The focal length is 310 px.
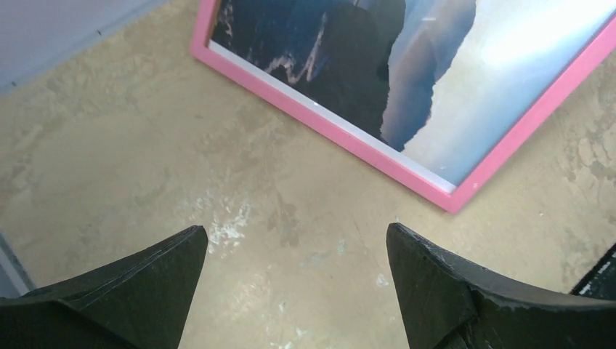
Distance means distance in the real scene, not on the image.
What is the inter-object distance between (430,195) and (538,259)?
0.181 m

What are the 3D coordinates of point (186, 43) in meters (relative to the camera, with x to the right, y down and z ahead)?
(-0.189, -0.200, 0.465)

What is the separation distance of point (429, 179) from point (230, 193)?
267 mm

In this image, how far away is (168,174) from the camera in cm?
42.0

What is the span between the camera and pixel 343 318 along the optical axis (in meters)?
0.396

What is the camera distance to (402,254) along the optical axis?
0.124 meters

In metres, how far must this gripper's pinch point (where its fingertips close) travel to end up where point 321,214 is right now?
0.276

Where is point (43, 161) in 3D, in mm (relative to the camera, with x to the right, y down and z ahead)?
(-359, -22, 412)

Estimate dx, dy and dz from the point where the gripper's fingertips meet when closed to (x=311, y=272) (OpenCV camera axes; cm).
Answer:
(0.6, 9.8, 25.7)

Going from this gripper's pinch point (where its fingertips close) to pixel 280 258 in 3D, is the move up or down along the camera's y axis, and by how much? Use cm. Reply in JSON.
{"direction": "down", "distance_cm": 8.0}

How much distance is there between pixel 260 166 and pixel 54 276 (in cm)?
28.8

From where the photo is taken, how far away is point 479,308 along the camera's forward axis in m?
0.069

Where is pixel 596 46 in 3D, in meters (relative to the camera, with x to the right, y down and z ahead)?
(0.277, -0.128, 0.302)

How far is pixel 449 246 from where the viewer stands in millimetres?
425

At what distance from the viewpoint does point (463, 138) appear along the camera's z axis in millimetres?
383

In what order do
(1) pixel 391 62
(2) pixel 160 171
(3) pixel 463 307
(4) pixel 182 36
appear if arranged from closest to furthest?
1. (3) pixel 463 307
2. (1) pixel 391 62
3. (2) pixel 160 171
4. (4) pixel 182 36

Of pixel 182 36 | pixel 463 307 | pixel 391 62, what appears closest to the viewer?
pixel 463 307

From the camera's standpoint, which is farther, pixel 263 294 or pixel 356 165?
pixel 356 165

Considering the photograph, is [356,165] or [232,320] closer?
[232,320]

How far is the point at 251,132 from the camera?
0.441 m

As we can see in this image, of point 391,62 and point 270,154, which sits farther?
point 270,154

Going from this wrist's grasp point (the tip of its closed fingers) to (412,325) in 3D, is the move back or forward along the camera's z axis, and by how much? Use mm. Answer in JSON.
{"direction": "back", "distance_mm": 35}

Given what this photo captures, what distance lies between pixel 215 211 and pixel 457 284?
14.73 inches

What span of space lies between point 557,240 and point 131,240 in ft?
1.912

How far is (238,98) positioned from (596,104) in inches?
22.09

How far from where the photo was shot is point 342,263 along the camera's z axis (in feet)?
1.347

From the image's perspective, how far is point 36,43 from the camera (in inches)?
16.89
